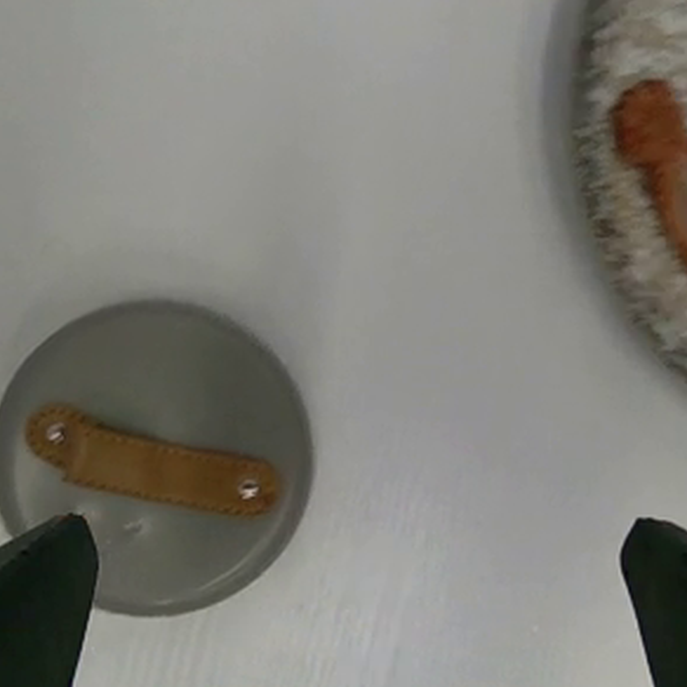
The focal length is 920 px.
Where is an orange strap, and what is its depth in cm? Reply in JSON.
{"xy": [151, 457], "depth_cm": 29.3}
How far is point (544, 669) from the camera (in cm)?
34.9
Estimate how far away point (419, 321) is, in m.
0.340
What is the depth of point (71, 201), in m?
0.316
